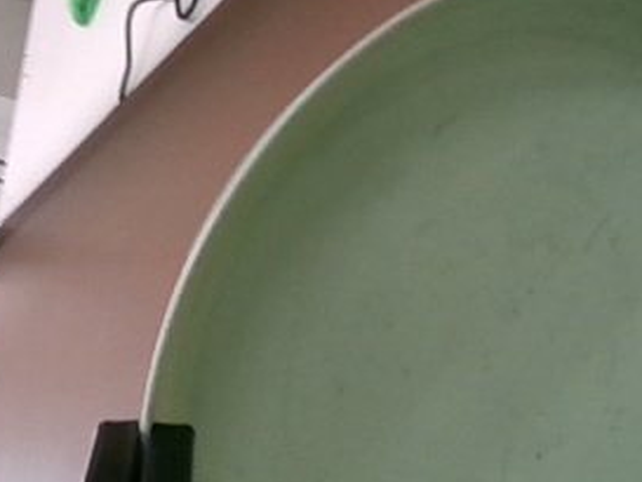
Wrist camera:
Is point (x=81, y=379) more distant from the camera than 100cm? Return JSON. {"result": false}
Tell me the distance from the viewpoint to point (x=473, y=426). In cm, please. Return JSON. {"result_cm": 20}
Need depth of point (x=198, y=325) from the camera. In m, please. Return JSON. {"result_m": 0.16}
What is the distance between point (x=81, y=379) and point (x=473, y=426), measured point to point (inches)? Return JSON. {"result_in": 27}
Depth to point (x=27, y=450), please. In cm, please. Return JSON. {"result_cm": 91}
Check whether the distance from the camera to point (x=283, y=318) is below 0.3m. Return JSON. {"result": true}
